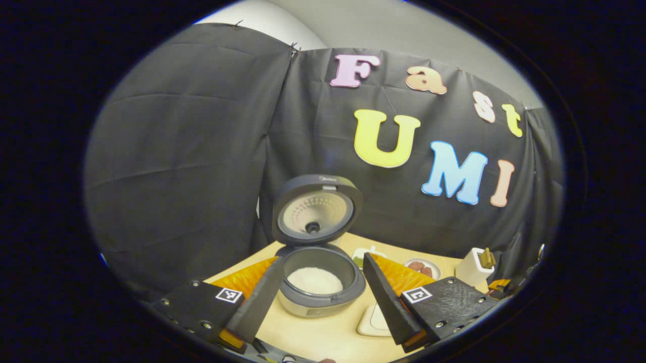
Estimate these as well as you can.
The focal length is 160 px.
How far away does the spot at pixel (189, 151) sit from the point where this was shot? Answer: 0.574 metres.
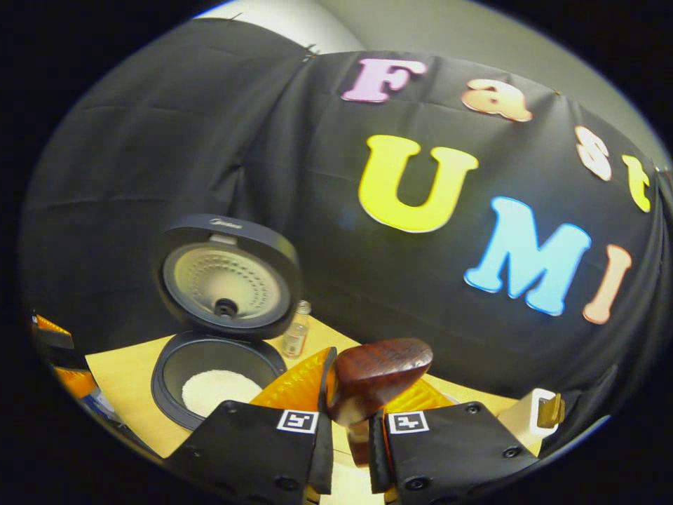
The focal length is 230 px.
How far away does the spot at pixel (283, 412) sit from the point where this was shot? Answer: 0.064 metres.
